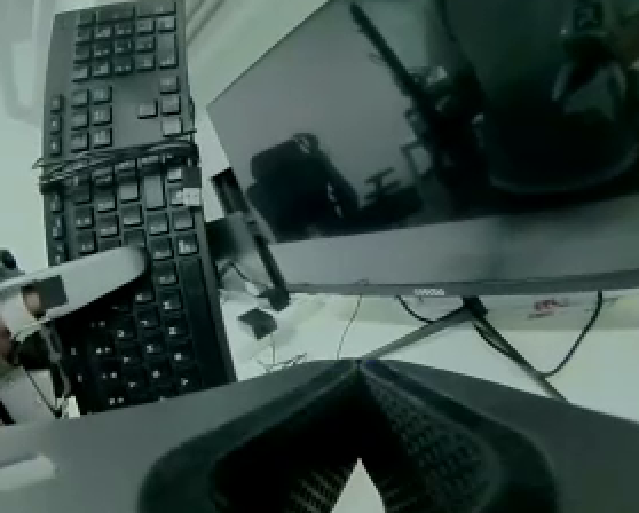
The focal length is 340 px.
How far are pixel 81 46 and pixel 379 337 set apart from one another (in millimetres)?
549

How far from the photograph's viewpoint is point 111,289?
231 millimetres

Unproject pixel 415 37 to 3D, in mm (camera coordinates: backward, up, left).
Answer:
(-267, 200, -86)

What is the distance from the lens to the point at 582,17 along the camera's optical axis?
17.0 centimetres

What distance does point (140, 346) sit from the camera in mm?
247

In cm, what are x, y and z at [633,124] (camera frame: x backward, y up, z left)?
(-18.5, 9.0, -23.7)

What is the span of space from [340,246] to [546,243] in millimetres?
273

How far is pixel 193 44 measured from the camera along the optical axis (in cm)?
126.8

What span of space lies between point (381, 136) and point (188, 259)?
0.753ft

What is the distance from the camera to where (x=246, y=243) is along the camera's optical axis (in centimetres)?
95.7

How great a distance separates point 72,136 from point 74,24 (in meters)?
0.12

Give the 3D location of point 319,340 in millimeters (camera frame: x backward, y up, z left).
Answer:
(-645, -154, 1)

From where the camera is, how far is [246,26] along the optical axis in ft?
3.32

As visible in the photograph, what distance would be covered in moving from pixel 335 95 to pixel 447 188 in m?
0.17

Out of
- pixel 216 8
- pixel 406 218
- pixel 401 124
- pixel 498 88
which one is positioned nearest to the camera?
pixel 498 88

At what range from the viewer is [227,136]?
55.0 centimetres

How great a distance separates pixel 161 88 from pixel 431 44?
0.24 metres

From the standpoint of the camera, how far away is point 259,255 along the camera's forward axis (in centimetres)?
93.4

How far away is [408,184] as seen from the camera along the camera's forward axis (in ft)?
1.17

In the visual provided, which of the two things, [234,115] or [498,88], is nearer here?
[498,88]

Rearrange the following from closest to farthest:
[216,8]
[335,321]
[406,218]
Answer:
[406,218] → [335,321] → [216,8]

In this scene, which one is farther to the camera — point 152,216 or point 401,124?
point 401,124

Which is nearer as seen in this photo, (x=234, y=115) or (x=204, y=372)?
(x=204, y=372)
